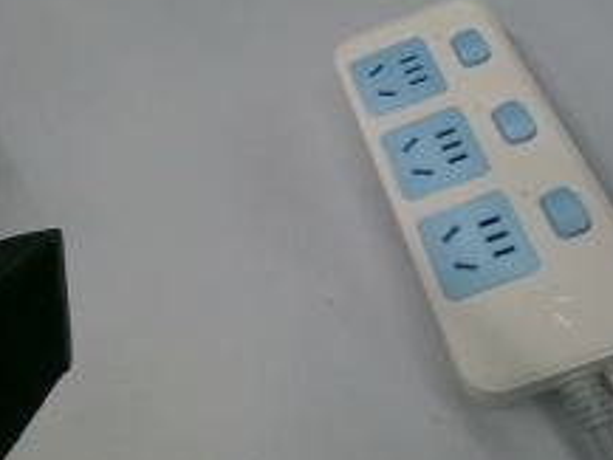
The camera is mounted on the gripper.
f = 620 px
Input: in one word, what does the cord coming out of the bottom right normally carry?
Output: electricity
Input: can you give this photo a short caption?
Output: a pale electrical item with light blue parts lies on a plain grey surface.
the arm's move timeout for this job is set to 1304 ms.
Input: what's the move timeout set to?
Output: the move timeout is 1304 ms.
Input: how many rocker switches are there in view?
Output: there are three switches.
Input: need distance the white power strip near (492, 204) to the surface at (292, 32)
(in m) Number only.
Output: 0.160
